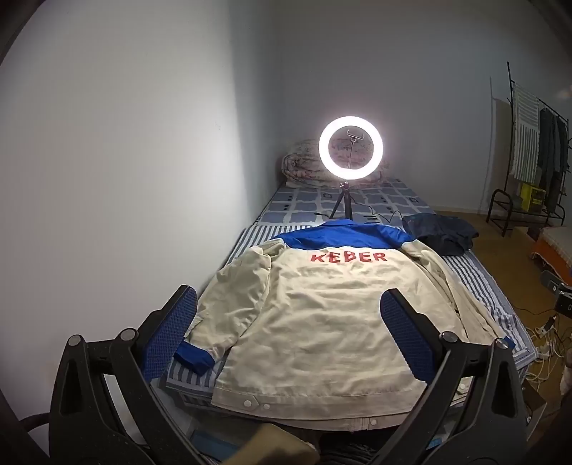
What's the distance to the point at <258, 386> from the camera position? Its depth is about 14.0in.
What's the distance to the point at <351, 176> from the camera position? Its depth is about 36.1in.
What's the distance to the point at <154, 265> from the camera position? Its depth is about 17.3in.
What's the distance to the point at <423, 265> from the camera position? Its depth is about 25.2in.
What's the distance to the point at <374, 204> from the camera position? Its depth is about 48.4in.
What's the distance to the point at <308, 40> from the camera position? Its depth is about 56.8in.
